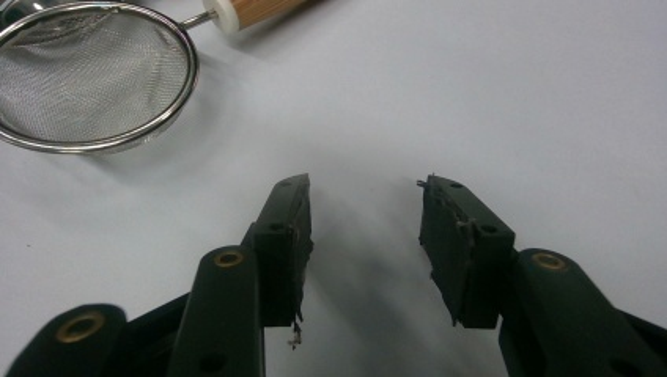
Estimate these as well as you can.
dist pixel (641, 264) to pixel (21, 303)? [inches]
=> They're about 8.0 inches apart.
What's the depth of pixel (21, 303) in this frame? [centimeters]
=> I'd estimate 11.0 centimeters.
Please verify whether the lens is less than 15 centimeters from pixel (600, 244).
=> Yes
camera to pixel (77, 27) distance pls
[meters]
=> Estimated at 0.156 meters.
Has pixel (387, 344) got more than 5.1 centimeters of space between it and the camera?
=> Yes
